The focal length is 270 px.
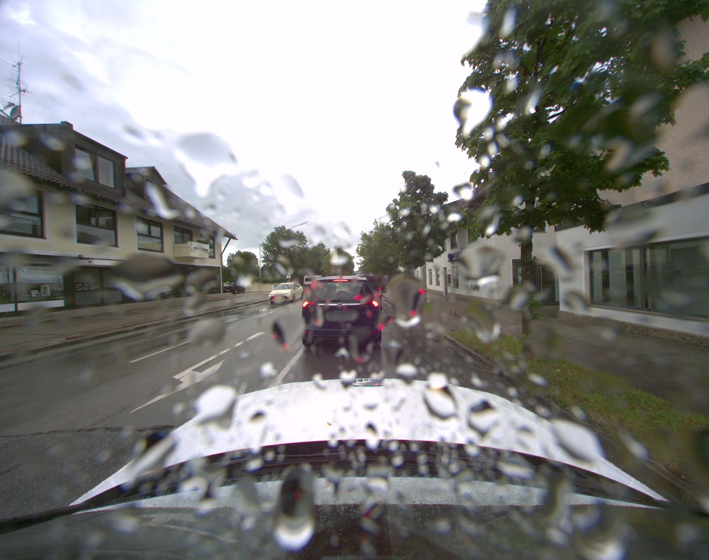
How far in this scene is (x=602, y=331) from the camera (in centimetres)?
666

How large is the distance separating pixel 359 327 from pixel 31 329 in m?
12.3

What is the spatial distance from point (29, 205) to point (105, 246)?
3.50 metres

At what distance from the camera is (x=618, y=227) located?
258 inches

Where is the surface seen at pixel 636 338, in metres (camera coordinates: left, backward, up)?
(-6.13, -5.87, -1.32)

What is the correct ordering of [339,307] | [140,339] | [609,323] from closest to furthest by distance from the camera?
[339,307]
[609,323]
[140,339]

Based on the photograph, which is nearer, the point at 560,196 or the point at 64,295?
the point at 560,196

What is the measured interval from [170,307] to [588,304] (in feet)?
68.5

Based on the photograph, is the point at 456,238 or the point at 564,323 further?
the point at 456,238

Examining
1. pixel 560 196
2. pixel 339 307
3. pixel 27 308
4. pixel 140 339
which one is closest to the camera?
pixel 560 196

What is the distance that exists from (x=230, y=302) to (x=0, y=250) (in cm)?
1103

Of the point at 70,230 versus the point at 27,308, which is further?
the point at 70,230

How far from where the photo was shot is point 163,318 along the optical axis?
469 inches

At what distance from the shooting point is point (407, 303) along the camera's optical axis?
51.9 feet

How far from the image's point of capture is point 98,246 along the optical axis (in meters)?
14.7

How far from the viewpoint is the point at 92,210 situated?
15278mm

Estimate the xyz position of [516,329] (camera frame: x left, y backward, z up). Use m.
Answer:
(-4.44, -7.50, -1.41)

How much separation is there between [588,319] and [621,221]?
2.75m

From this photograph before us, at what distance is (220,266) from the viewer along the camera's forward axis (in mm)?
26769

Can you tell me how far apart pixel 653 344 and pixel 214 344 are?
9485 millimetres

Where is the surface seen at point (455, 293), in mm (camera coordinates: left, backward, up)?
(-7060, -19420, -1096)

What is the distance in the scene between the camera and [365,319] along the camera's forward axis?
5.49 m

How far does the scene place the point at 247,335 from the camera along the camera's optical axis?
740 centimetres
